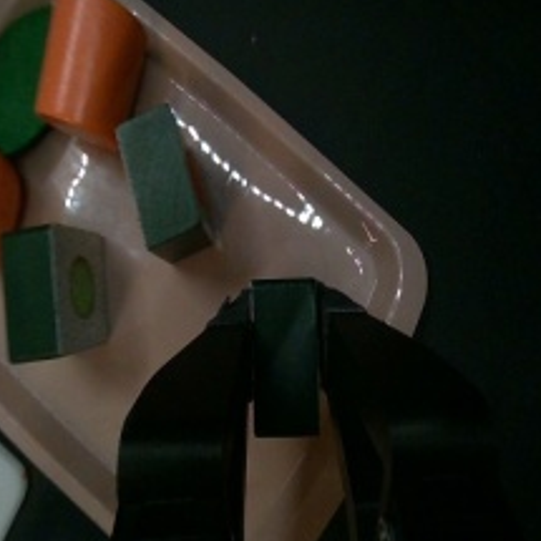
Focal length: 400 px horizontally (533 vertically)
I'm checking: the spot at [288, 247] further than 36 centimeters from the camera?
no
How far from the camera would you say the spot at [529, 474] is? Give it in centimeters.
17.4 centimeters
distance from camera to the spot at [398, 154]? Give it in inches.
6.9 inches
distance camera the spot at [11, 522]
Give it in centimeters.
17.6 centimeters
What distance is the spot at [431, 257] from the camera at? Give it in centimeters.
17.8 centimeters
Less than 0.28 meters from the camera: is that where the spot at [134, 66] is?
yes
